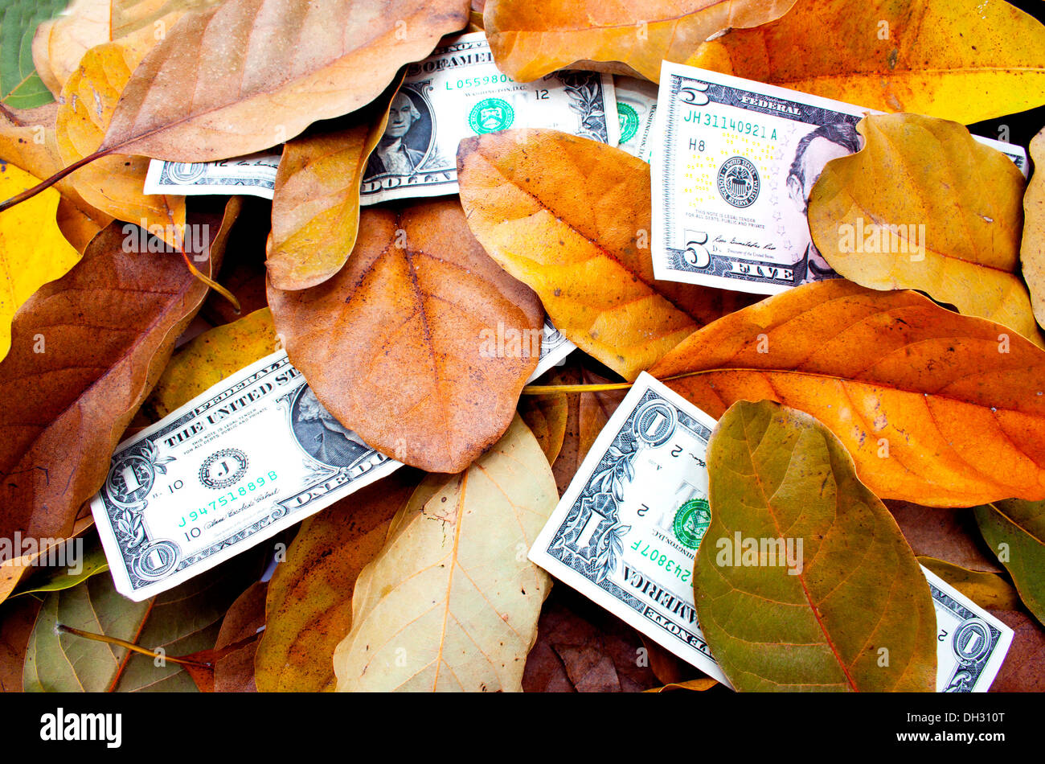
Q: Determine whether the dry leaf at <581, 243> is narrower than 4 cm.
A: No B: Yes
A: A
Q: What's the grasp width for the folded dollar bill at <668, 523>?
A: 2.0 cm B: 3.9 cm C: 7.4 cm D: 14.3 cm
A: C
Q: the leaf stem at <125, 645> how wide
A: 0.2 cm
